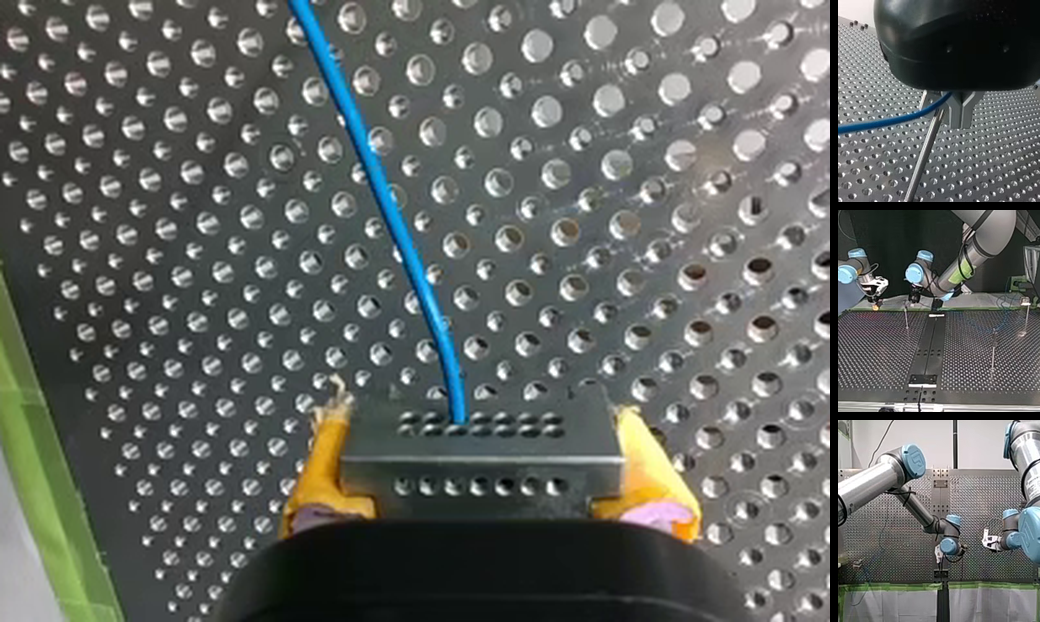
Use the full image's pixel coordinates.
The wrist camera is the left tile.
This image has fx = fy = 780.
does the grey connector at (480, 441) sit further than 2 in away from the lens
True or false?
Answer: True.
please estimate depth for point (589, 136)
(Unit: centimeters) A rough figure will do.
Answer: It's 25 cm away.
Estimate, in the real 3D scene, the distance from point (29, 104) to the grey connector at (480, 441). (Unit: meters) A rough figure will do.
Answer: Best guess: 0.28 m.
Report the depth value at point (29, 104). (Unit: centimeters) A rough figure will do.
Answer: I'd say 32 cm.
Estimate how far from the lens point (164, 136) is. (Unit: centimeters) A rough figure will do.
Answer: About 31 cm.
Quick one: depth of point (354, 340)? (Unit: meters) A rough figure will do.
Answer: The depth is 0.31 m.
